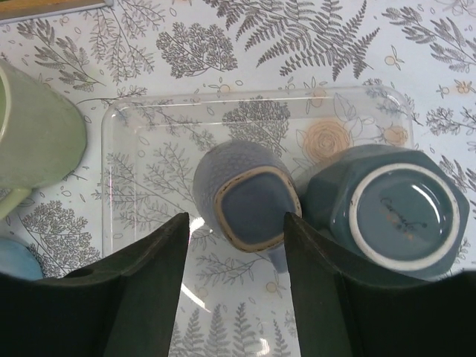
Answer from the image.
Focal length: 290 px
[request] Which is it in the photo: is the tray at [156, 137] to the left or to the right of the dark teal hexagonal mug at [385, 201]?
[reply] left
[request] Toward which side of the frame must the blue-grey textured mug at [243, 185] be moved to get to the cream mug at [42, 126]? Say left or right.
[reply] left
[request] In the camera image, is the dark teal hexagonal mug at [385, 201] up or down from the tray at [156, 137]?
[reply] down
[request] Assuming the dark teal hexagonal mug at [385, 201] stays put, should the cream mug at [42, 126] be carried down or up in the picture to reach it?
[reply] down
